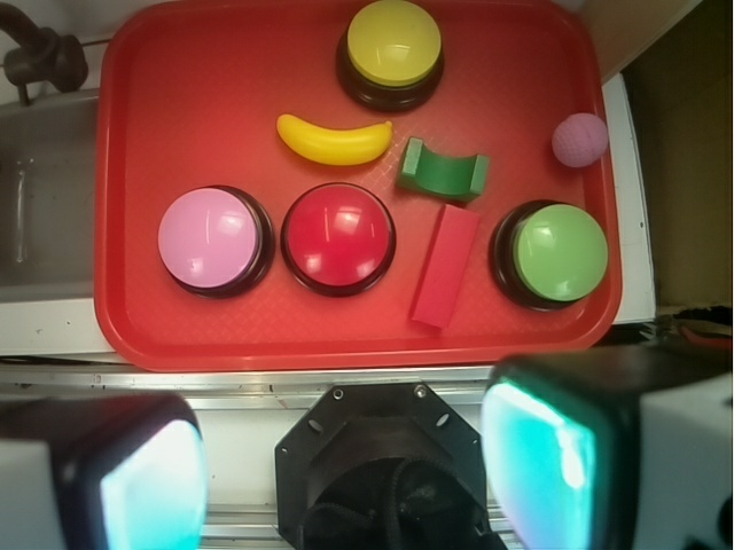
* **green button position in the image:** 561,253
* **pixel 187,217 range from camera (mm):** 278
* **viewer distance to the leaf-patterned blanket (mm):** no leaf-patterned blanket in this image
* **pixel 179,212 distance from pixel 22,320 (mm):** 178
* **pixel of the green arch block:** 444,170
